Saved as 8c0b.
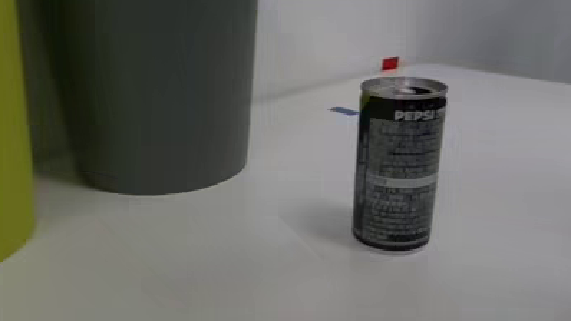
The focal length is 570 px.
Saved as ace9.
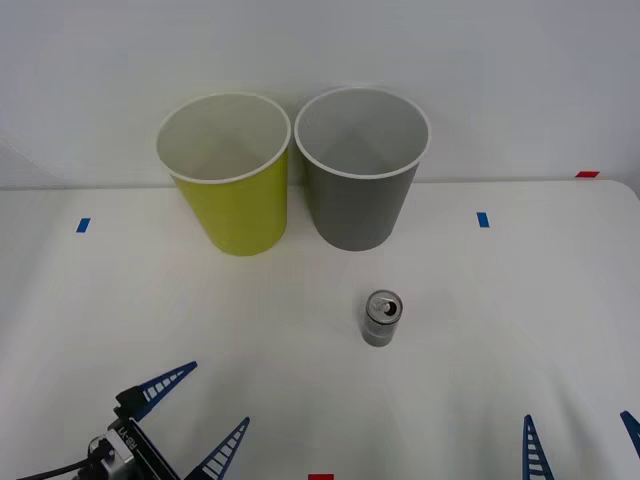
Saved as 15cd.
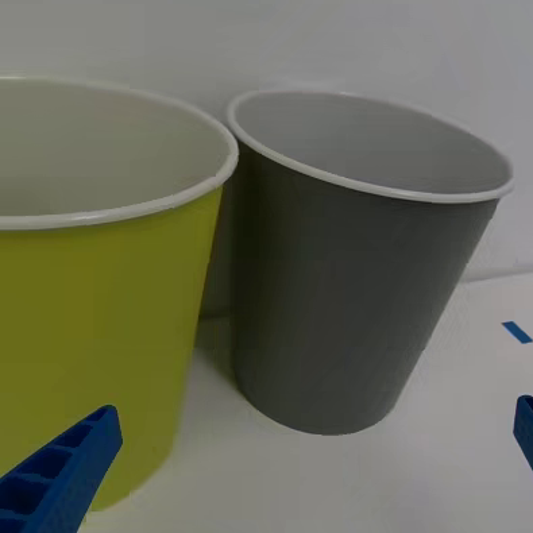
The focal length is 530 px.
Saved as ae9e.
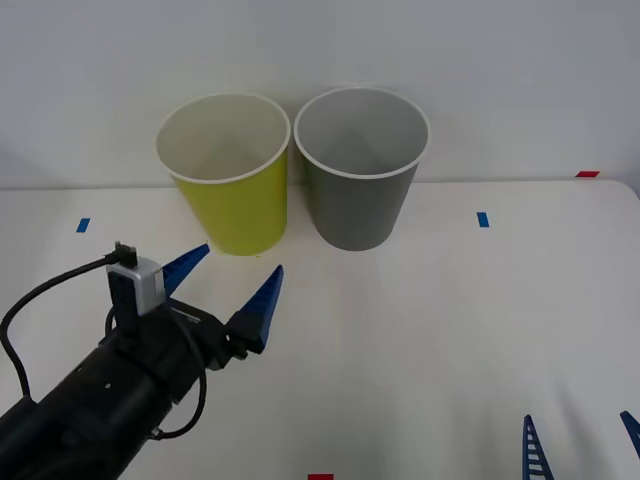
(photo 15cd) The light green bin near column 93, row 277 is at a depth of 0.23 m.
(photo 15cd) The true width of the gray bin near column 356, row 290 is 0.17 m.
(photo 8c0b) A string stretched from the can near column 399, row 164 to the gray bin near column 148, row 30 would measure 0.20 m.
